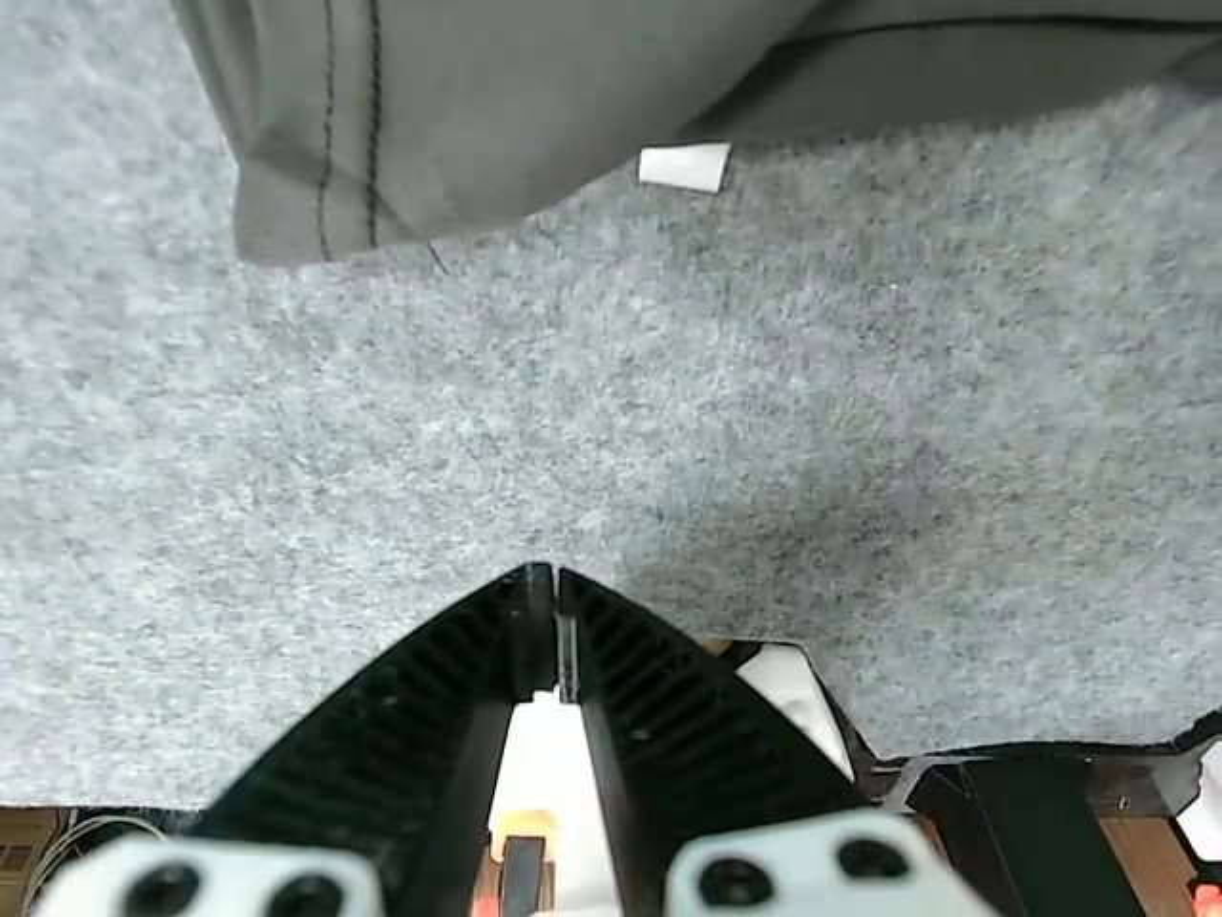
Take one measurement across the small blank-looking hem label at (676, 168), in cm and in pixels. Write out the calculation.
Physical size ≈ 1.5 cm
Opposite edges: (638, 168), (726, 168)
Size in the image = 726 − 638 = 88 px
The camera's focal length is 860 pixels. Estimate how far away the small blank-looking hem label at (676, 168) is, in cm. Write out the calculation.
Distance = focal length × physical size ÷ size in the image = 860 × 1.5 ÷ 88 = 14.7 cm
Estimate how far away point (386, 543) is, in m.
0.199
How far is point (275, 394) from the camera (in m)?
0.173
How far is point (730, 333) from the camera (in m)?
0.170
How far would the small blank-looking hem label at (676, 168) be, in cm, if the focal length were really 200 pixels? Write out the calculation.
Distance = focal length × physical size ÷ size in the image = 200 × 1.5 ÷ 88 = 3.4 cm
